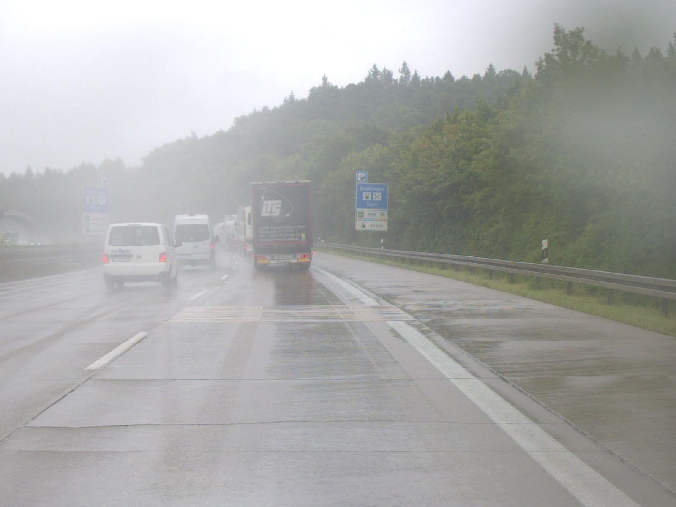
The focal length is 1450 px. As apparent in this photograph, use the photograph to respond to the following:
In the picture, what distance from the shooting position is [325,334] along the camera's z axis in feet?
205

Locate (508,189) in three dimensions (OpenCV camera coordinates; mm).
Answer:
(8262, -3112, 70409)

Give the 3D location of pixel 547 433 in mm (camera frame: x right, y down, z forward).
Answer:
(1597, 1364, 11082)

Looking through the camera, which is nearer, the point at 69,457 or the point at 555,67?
the point at 69,457

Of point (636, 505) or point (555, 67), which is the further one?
point (555, 67)

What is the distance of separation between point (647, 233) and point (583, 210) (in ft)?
33.0

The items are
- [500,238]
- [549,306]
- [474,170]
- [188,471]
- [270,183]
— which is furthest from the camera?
[474,170]

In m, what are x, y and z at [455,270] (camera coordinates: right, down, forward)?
(4.22, 0.61, 52.26)

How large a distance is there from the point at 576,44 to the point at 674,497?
5659 centimetres

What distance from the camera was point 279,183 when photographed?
6226 centimetres

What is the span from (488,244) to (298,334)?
15736 millimetres

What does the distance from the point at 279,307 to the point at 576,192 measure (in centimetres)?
1588

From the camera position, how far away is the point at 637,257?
41.7 meters

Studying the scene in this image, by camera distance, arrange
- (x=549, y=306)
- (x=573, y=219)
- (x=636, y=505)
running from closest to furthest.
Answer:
(x=636, y=505)
(x=549, y=306)
(x=573, y=219)

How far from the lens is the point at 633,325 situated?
23656 mm

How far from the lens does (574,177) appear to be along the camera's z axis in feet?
167

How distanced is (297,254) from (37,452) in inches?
2069

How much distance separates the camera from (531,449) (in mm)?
10358

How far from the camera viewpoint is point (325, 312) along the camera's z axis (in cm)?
6244

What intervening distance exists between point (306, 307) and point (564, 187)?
1312 cm

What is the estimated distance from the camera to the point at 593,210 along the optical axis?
5125 centimetres

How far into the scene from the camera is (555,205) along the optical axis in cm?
5808

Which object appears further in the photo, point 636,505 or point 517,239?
point 517,239
